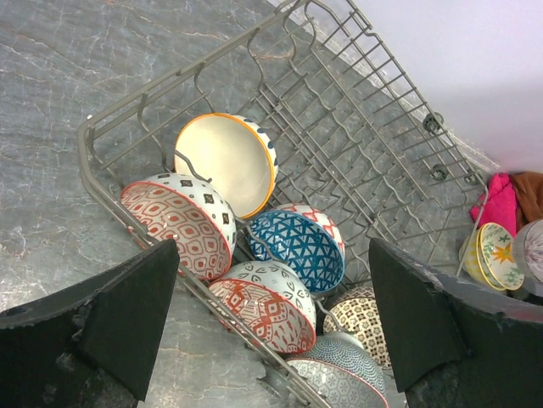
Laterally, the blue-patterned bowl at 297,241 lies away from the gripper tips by 3 centimetres right.
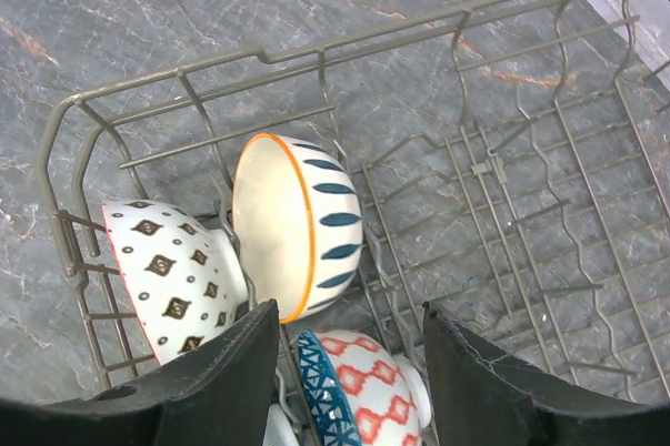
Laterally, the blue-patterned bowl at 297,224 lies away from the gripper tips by 3 centimetres left.
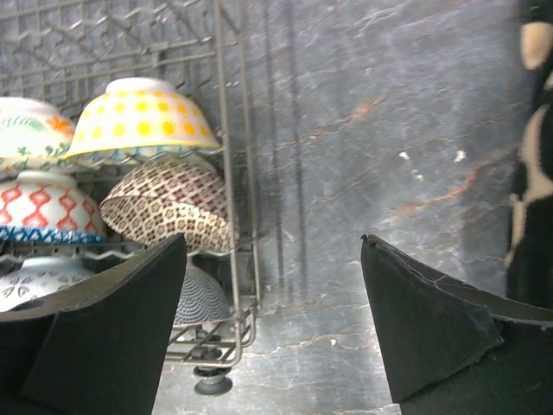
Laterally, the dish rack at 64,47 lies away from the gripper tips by 24 centimetres left.
